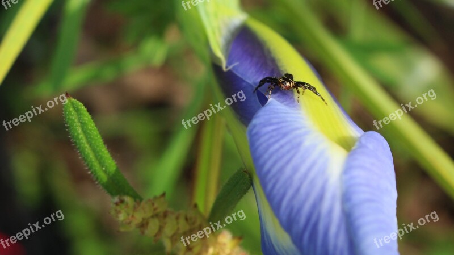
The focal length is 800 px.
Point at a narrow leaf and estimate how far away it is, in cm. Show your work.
Position in the image: (95, 150)
Opposite edges: (66, 95), (135, 199)
Span in pixels = sqrt((135 - 66)**2 + (199 - 95)**2) = 125 px
True span ~ 1.9 cm
Distance = focal length * true span / span in pixels = 800 * 1.9 / 125 = 12.2 cm
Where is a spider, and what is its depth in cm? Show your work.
Position in the image: (287, 85)
Opposite edges: (260, 80), (326, 101)
Span in pixels = sqrt((326 - 260)**2 + (101 - 80)**2) = 69 px
True span ~ 1.0 cm
Distance = focal length * true span / span in pixels = 800 * 1.0 / 69 = 11.6 cm
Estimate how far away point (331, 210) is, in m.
0.10
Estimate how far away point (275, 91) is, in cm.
11.6
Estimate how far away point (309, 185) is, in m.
0.10
